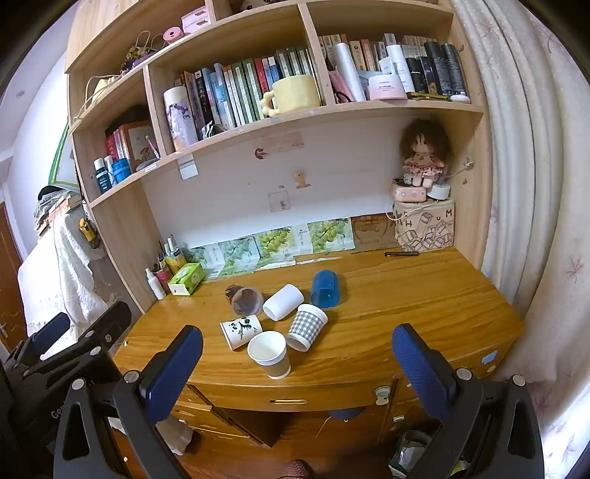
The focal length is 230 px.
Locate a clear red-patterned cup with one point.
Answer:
(245, 297)

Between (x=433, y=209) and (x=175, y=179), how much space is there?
911 millimetres

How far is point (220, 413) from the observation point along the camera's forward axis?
1.830 ft

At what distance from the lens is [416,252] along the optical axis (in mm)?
668

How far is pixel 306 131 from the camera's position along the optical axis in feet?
2.141

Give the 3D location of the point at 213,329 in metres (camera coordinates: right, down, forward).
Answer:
(-0.233, 0.191, 0.573)

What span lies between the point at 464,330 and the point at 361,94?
0.556 m

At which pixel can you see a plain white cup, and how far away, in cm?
(283, 302), 54.5 cm

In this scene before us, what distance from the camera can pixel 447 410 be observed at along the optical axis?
0.180ft

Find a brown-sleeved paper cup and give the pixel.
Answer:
(269, 354)

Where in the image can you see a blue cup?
(325, 288)

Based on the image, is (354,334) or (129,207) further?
(129,207)

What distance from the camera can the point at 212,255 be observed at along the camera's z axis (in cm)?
90.5

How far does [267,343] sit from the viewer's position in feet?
1.311

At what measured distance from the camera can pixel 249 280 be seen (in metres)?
0.756

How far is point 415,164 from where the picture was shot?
59.1cm

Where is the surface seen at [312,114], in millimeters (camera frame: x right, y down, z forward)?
(27, -283, 380)

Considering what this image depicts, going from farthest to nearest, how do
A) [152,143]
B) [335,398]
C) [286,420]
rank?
[286,420] > [152,143] > [335,398]

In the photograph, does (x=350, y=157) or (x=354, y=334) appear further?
(x=350, y=157)

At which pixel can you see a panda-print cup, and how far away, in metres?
[242,332], 0.479 metres

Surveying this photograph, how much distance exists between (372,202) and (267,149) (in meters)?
0.401

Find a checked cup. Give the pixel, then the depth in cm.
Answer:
(306, 326), 44.7 cm

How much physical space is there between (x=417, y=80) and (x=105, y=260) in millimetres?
1124
